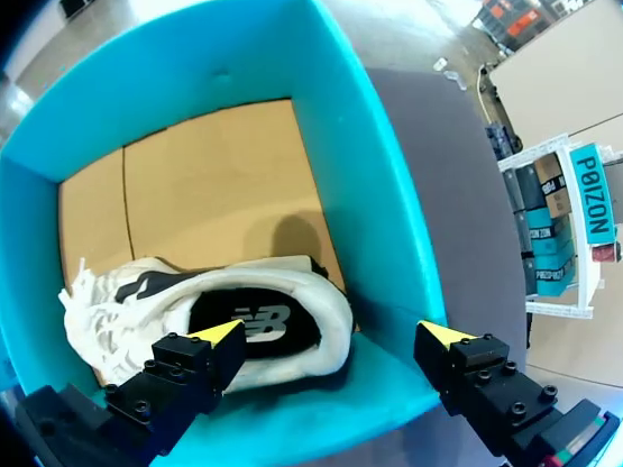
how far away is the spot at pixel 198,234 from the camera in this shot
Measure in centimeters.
21.0
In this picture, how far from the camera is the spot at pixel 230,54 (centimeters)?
15.4
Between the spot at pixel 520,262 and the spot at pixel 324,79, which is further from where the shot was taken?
spot at pixel 520,262
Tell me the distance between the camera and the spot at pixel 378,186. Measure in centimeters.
11.7
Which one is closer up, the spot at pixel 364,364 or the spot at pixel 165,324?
spot at pixel 165,324
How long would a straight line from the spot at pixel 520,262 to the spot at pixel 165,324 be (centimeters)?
46.5
